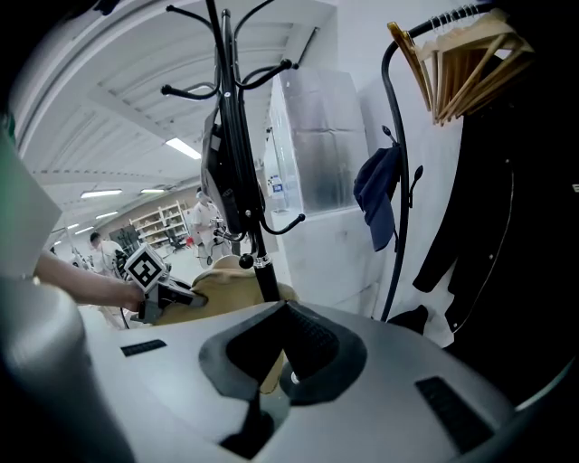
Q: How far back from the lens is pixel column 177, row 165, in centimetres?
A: approx. 289.0 cm
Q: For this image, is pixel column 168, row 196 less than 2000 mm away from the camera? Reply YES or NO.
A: NO
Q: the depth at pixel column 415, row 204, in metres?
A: approx. 0.449 m
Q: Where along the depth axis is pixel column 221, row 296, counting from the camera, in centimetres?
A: approx. 30.8 cm
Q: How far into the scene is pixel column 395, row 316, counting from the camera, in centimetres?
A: approx. 44.3 cm
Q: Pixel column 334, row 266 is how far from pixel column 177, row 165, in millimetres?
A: approx. 4447 mm
